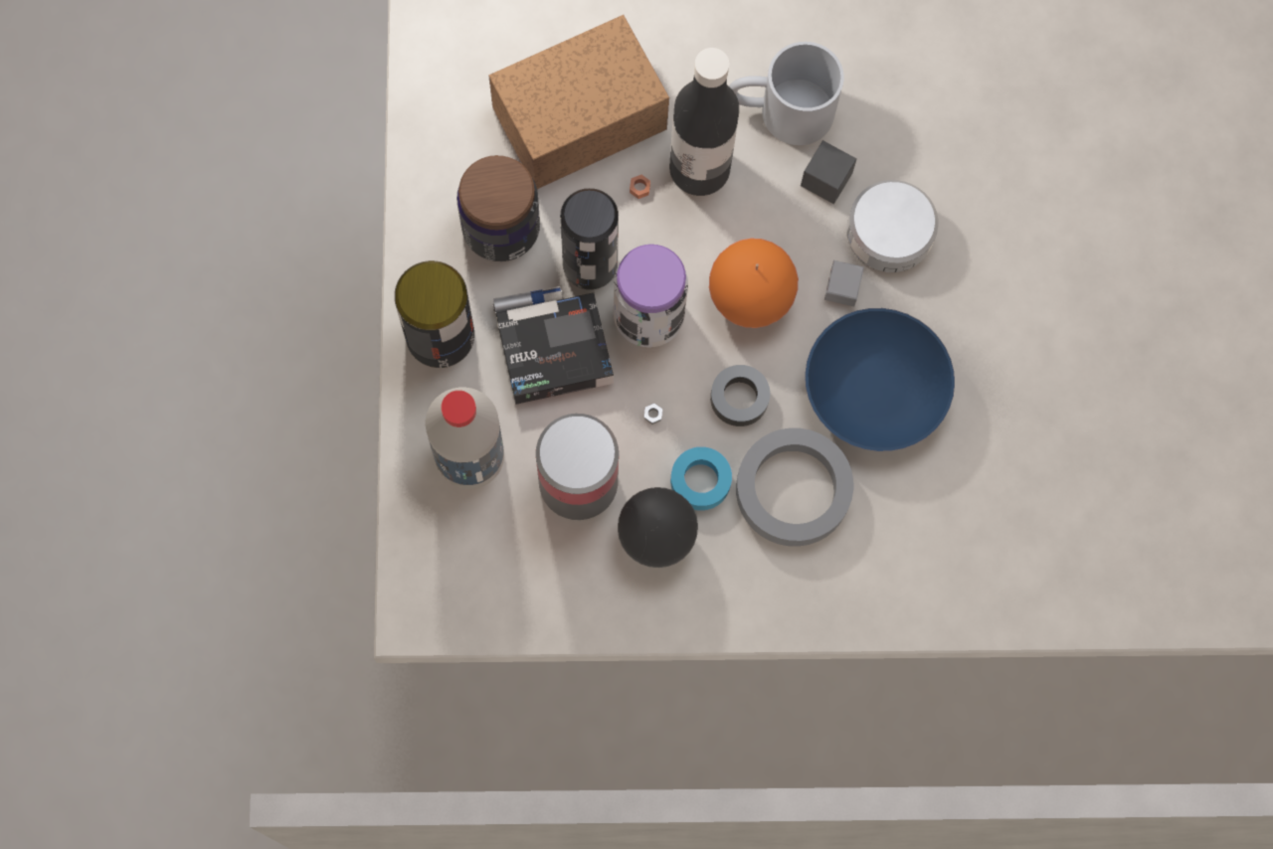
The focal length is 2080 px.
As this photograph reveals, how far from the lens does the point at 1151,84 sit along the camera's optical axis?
2.069 meters

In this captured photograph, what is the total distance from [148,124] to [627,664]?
3.170 ft

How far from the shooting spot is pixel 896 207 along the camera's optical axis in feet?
6.531

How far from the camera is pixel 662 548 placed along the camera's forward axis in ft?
6.123

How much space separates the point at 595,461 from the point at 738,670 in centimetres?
81.7

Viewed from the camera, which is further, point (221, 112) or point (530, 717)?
point (221, 112)

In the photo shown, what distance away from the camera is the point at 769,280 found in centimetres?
192.5

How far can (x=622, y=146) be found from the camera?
2.030 metres

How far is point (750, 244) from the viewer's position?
1.941 m

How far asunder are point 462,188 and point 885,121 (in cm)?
43.4

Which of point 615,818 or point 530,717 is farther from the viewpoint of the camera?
point 530,717

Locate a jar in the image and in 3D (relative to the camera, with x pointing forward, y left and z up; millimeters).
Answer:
[498, 208], at (1920, 127, 199)

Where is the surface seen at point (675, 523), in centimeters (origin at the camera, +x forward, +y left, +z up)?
(186.6, -3.5, -8.9)

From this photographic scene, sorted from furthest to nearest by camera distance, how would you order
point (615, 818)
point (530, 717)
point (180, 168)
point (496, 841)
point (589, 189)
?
point (180, 168) → point (530, 717) → point (589, 189) → point (496, 841) → point (615, 818)

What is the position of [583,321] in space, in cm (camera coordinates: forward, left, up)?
(196.3, 5.0, 9.7)

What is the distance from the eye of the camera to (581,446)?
6.046 ft

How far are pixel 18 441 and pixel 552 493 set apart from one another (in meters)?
1.066

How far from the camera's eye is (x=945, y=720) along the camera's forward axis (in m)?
2.578
